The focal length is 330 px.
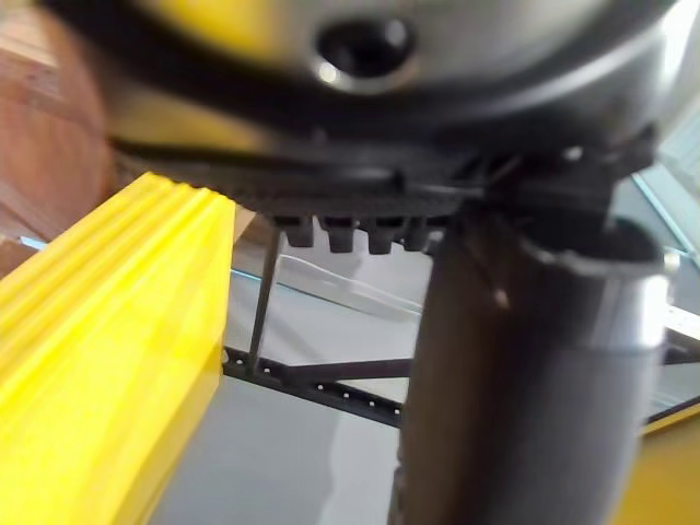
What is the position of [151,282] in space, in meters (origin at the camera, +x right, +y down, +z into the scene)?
(-0.156, 0.000, 0.241)

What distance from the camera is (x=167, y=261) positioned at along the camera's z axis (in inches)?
9.88

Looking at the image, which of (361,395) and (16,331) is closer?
(16,331)

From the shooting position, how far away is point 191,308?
350 millimetres

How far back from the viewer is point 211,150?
0.165ft

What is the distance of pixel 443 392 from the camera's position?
0.06 m

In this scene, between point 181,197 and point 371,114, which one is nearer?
point 371,114

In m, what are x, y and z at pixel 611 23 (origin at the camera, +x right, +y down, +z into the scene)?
(0.030, -0.032, 0.039)

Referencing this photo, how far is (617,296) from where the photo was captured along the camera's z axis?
0.141 feet

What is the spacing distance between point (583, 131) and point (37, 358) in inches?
9.14

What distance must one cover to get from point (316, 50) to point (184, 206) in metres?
0.25

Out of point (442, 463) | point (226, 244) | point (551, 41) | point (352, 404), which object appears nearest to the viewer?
point (551, 41)

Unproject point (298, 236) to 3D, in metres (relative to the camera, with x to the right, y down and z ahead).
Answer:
(-0.021, -0.014, 0.104)

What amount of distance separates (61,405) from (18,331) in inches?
1.98

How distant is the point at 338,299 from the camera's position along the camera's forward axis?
0.94m

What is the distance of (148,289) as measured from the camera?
0.24m

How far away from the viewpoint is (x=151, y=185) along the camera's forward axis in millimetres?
253

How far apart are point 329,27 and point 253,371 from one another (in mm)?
689

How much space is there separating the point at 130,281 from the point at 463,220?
230mm

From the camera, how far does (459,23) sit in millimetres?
40

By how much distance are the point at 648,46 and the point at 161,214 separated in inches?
10.78

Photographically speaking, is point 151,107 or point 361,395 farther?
point 361,395

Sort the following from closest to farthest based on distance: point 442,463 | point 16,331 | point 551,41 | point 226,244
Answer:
point 551,41, point 442,463, point 16,331, point 226,244
